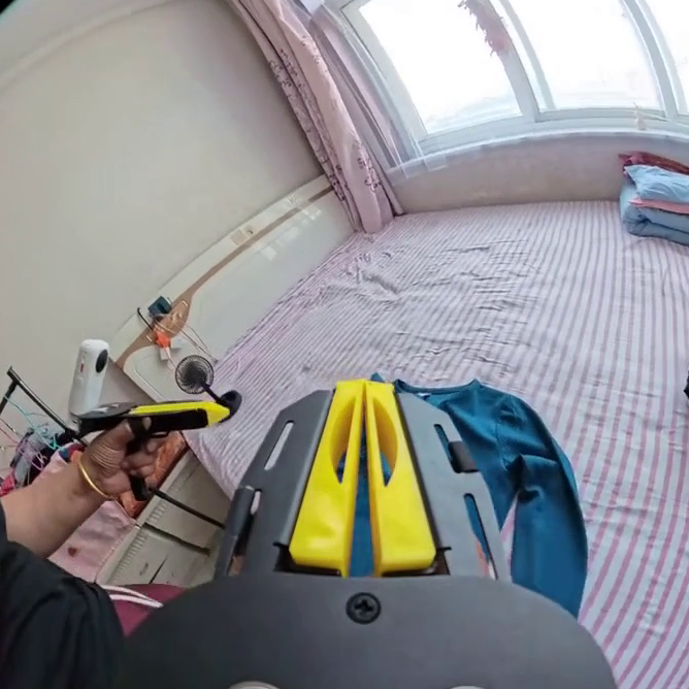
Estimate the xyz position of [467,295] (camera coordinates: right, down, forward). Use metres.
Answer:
(0.510, -0.214, 1.136)

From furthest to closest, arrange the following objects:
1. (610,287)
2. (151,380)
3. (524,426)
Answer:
(151,380) → (610,287) → (524,426)

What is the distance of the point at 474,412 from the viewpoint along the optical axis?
2.348 feet

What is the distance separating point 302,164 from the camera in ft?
6.86

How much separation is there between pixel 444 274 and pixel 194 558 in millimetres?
2295

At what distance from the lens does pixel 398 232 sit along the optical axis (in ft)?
6.68

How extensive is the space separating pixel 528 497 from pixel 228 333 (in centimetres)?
185.7

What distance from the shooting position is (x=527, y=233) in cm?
126.6

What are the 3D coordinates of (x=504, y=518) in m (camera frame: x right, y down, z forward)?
(0.331, 0.349, 0.465)

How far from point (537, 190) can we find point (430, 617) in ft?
6.82

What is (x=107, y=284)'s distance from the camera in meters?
1.37

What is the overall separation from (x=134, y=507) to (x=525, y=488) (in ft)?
5.78

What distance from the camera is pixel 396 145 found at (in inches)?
78.15

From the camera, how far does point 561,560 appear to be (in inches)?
13.41

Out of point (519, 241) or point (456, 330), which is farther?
point (519, 241)

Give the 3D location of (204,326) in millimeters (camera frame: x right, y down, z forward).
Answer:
(-898, -133, 1751)

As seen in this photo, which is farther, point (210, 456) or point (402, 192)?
point (402, 192)

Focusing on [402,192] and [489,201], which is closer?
[489,201]

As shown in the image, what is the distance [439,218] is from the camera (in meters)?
1.92

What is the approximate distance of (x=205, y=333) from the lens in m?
1.76

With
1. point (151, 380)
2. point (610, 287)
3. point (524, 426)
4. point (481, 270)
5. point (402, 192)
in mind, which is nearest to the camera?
point (524, 426)

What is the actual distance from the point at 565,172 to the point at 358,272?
1423mm

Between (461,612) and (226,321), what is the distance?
78.39 inches
